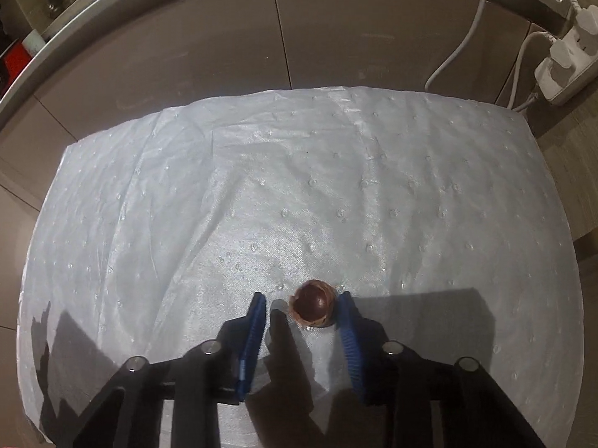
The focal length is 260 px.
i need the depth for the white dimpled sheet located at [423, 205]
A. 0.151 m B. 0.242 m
A
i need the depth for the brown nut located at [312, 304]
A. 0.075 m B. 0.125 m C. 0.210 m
B
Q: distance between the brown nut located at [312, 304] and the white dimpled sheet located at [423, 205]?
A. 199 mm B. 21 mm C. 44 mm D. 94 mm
D
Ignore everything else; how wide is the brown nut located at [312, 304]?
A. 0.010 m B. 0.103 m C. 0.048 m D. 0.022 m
D
